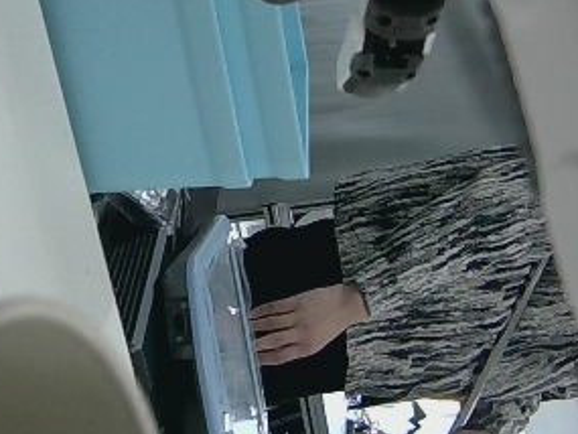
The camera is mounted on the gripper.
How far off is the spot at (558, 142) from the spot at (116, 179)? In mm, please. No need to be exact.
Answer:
about 437 mm
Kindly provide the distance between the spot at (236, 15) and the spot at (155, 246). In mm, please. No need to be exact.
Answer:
about 302 mm
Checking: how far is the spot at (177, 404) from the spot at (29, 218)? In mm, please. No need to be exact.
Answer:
about 328 mm
